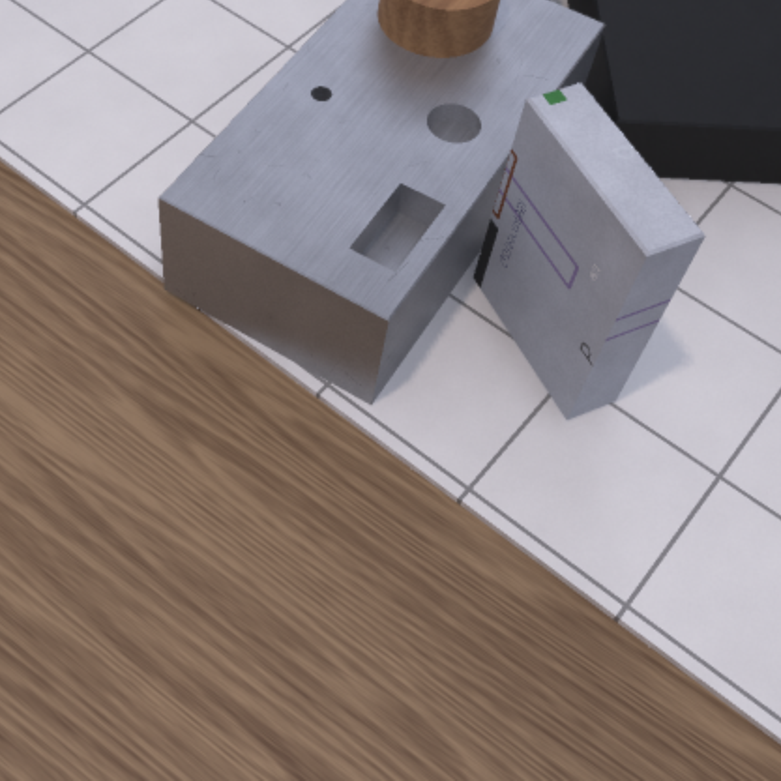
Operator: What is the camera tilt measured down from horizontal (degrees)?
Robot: 58
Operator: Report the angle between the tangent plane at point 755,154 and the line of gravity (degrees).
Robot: 0
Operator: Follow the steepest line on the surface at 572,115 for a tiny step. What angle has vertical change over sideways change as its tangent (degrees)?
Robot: 0
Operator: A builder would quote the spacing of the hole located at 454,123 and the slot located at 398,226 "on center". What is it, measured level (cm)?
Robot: 4.4
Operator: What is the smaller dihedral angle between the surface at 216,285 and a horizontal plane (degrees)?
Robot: 90
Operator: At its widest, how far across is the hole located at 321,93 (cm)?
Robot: 0.6
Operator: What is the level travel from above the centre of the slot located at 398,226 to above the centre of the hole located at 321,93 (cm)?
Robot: 5.4
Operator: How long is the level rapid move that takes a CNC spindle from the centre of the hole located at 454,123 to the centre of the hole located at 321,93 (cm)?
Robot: 4.0
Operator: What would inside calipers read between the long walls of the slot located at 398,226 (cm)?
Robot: 1.4
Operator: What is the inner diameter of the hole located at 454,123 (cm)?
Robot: 1.6
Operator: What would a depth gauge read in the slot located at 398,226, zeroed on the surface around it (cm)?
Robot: 1.2
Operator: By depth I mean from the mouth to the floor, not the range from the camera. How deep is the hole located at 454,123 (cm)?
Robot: 0.7
